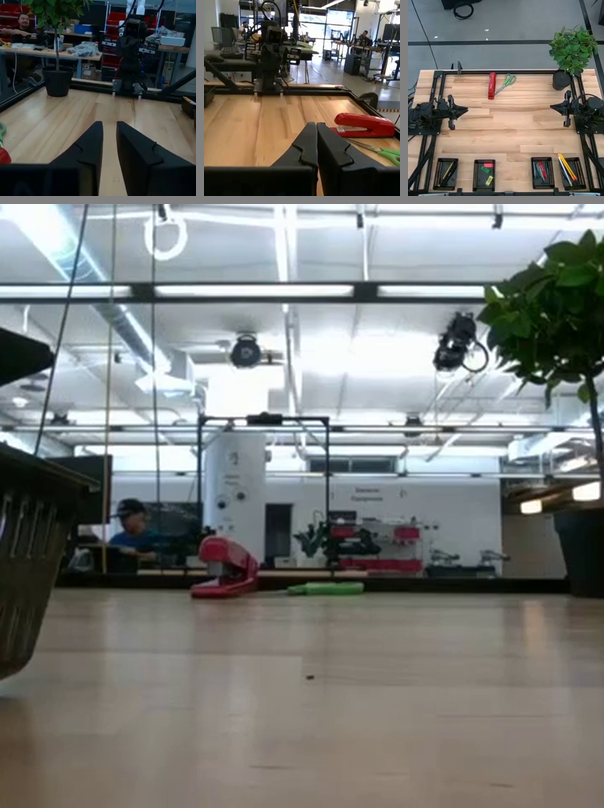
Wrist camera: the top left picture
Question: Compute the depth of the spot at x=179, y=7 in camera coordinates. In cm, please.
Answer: 442 centimeters

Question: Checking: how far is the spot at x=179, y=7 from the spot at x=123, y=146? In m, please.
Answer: 5.28 meters

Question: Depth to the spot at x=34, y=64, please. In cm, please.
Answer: 310 centimeters

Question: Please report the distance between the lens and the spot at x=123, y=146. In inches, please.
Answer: 3 inches

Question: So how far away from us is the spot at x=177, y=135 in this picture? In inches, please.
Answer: 19 inches

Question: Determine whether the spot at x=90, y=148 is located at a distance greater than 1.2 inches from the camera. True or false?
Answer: true

